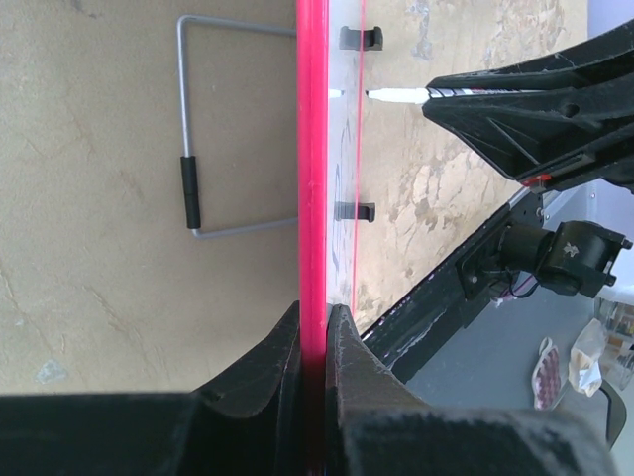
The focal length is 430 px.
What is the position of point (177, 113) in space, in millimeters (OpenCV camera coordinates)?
(-95, -85, 298)

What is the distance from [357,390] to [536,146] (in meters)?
0.239

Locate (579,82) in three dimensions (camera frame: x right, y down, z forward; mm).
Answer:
(148, -88, 230)

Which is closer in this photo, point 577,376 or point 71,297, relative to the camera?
point 71,297

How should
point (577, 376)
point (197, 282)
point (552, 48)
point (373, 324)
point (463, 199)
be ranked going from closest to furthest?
point (197, 282) → point (373, 324) → point (463, 199) → point (552, 48) → point (577, 376)

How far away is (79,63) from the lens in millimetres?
259

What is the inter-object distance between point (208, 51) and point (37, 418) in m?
0.306

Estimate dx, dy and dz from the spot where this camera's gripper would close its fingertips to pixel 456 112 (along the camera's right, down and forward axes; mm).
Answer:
(82, -100, 101)

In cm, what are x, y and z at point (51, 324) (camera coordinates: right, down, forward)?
(-17.2, 5.6, 28.4)

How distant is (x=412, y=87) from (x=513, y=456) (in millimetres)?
435

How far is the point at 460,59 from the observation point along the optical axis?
1.494ft

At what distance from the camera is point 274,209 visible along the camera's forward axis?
1.192ft

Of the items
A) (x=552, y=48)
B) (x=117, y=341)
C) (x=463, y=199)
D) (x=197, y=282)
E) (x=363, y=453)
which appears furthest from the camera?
(x=552, y=48)

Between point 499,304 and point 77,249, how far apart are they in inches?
22.49

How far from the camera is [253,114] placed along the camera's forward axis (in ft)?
1.083

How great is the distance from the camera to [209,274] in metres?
0.342

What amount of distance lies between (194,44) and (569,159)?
253 millimetres

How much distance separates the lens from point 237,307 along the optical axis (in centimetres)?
36.5

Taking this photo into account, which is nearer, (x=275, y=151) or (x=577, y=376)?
(x=275, y=151)

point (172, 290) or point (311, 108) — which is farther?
point (172, 290)

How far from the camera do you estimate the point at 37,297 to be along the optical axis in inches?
10.87

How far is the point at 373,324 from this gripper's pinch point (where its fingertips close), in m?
0.346

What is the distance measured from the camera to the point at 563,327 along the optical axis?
0.821 m

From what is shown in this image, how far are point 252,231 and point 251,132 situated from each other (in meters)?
0.080

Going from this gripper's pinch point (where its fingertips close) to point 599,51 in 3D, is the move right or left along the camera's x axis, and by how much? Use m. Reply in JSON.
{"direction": "right", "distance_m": 0.152}

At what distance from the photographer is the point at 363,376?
0.275ft

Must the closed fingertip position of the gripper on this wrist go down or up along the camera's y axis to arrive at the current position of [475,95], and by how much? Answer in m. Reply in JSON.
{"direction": "up", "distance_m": 0.108}
